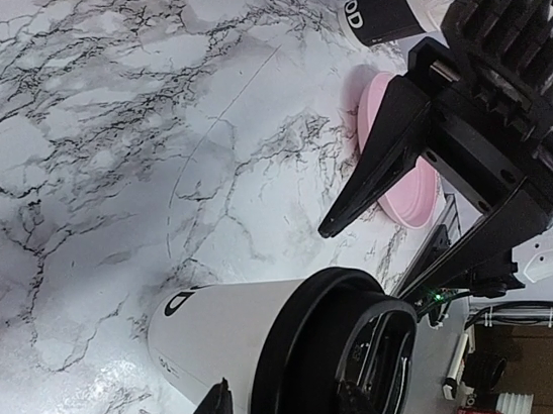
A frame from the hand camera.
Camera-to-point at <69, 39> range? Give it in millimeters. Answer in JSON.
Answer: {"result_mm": 158}
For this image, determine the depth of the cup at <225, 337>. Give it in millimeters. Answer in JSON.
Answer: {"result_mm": 122}
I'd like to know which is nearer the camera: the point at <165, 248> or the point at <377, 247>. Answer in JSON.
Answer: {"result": "point at <165, 248>"}
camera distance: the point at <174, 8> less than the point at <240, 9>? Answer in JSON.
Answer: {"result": true}
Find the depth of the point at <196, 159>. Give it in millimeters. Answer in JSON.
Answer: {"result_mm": 216}
